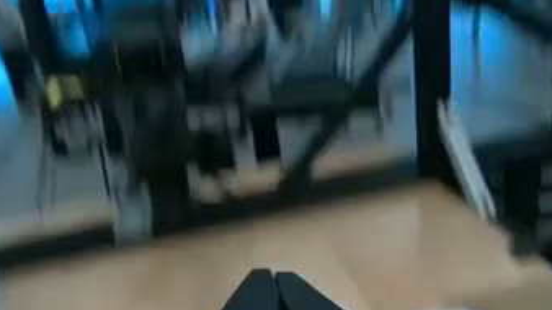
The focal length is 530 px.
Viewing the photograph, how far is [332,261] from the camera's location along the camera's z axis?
1.920ft

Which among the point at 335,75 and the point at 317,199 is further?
the point at 335,75

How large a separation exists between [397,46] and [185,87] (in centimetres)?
31.1

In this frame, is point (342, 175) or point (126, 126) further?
point (342, 175)

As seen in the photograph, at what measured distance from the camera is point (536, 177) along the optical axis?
30.34 inches

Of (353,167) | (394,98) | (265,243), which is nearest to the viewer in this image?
(265,243)

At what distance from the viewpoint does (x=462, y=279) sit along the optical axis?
0.525 metres

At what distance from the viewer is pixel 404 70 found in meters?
0.706

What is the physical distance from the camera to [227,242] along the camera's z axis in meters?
0.655

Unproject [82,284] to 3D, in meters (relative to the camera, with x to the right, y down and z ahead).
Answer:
(-0.231, 0.154, 0.603)

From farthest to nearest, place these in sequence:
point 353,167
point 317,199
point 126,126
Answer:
1. point 353,167
2. point 317,199
3. point 126,126

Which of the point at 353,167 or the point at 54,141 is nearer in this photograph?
the point at 54,141

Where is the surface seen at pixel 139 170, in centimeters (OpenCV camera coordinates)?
(-17.9, 2.0, 68.3)

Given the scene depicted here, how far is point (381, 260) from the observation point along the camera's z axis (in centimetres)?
57.7

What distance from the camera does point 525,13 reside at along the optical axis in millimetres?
822

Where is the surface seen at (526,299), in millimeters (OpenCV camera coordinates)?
(216, 125, 464)

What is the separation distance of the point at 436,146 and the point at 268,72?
535 mm

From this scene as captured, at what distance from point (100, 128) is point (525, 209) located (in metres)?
0.606

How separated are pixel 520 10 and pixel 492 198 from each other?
33.0cm

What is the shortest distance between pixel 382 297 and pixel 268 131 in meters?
0.585

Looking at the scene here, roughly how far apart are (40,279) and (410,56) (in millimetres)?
542

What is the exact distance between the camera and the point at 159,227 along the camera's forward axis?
686 millimetres

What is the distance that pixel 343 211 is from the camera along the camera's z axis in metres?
0.697
